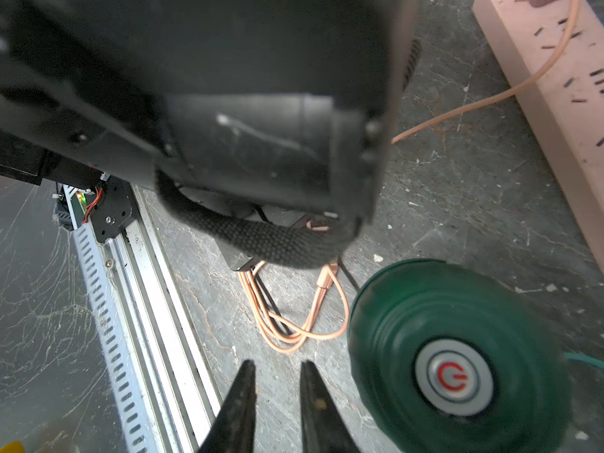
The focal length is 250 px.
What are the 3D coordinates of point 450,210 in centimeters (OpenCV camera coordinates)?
(11.9, -1.2, 21.7)

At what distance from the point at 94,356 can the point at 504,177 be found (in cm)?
45.8

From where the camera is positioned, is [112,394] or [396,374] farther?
[112,394]

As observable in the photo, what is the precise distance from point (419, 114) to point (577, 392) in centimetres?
21.4

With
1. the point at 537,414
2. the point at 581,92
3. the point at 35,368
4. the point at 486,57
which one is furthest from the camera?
the point at 35,368

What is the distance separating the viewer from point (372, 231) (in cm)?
23.0

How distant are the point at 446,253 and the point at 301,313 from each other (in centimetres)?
13.0

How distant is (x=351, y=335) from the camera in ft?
0.410

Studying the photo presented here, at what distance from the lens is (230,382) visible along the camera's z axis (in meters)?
0.244

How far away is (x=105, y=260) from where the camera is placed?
0.314m

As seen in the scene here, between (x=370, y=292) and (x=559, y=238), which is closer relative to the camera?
(x=370, y=292)

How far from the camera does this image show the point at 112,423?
0.886ft

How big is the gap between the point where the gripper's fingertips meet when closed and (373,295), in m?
0.055

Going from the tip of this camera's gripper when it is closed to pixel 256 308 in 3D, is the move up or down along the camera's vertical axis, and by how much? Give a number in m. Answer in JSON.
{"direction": "down", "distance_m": 0.023}

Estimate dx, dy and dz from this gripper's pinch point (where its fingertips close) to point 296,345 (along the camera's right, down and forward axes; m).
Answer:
(0.002, 0.050, 0.136)

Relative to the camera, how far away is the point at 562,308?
0.623 ft

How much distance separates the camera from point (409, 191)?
228mm

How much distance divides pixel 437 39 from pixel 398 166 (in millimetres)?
114

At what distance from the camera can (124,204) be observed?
31.1 cm

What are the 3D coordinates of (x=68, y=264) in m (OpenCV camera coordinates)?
(-0.331, 0.050, 0.331)

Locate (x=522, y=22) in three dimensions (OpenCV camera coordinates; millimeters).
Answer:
(156, -136, 197)

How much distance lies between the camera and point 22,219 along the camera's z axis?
377 mm

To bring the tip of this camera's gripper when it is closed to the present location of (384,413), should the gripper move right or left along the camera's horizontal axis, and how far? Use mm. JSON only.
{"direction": "right", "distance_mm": 41}

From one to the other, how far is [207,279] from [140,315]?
9.9 centimetres

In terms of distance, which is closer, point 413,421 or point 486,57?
point 413,421

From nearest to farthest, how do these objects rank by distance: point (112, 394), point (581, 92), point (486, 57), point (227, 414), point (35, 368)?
point (227, 414), point (581, 92), point (486, 57), point (112, 394), point (35, 368)

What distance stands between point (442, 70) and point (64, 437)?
0.556m
